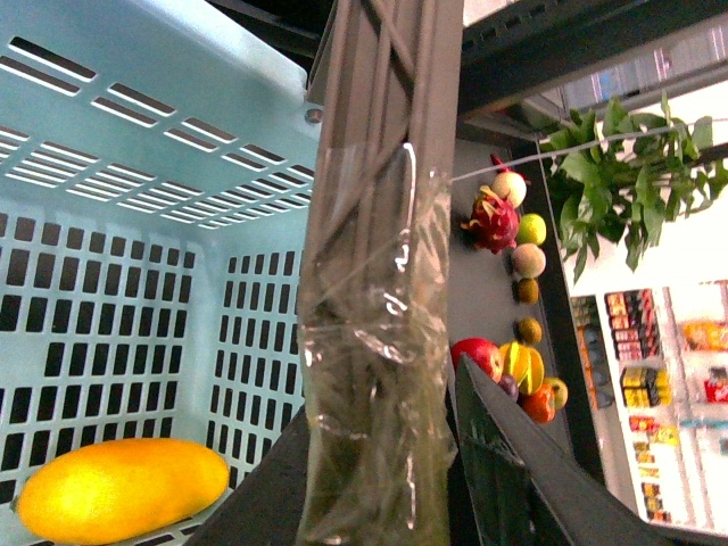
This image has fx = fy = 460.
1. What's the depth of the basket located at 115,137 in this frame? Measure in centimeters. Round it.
roughly 21 cm
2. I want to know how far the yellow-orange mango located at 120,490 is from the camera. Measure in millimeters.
roughly 258 mm
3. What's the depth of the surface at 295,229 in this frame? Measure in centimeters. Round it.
roughly 31 cm
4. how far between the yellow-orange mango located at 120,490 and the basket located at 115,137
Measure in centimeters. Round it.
roughly 20 cm
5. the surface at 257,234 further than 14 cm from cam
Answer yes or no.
yes
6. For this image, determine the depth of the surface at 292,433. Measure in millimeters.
roughly 76 mm
